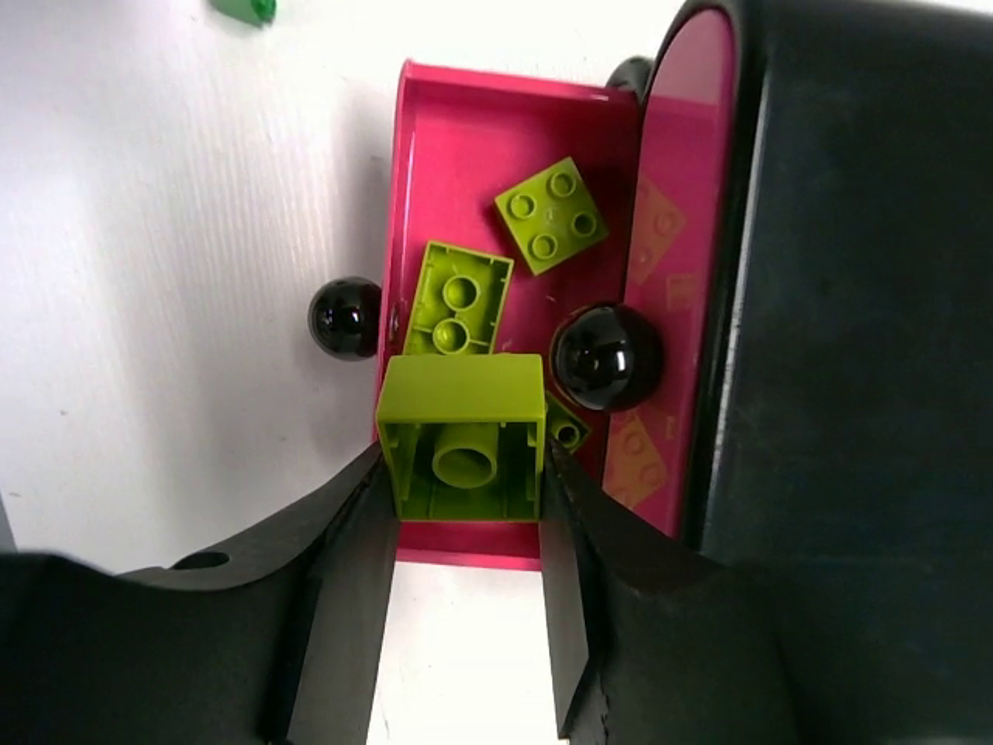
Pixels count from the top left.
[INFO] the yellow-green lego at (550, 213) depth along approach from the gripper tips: 10.4 centimetres.
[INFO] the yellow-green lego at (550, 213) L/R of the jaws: Right.
